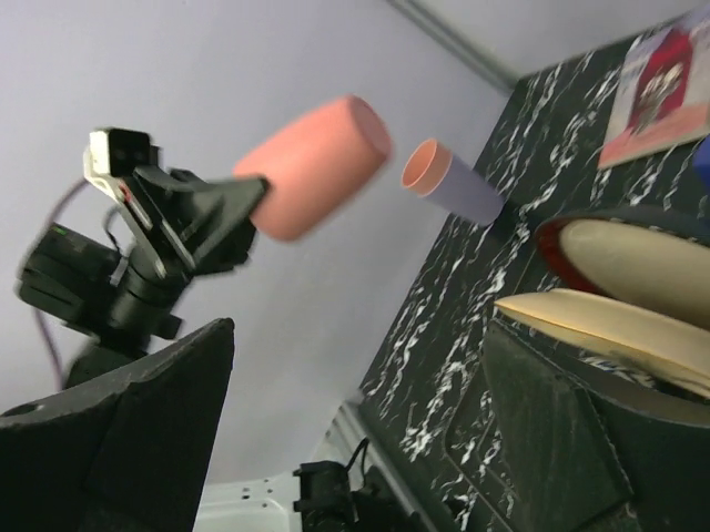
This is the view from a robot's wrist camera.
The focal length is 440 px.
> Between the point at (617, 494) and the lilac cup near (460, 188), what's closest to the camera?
The point at (617, 494).
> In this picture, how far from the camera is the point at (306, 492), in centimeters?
53.1 cm.
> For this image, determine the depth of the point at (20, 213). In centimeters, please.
66.5 cm.
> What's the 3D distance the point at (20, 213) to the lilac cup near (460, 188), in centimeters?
68.3 cm.
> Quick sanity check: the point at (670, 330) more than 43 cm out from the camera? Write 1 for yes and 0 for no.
0
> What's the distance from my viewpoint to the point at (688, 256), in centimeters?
25.4 cm.
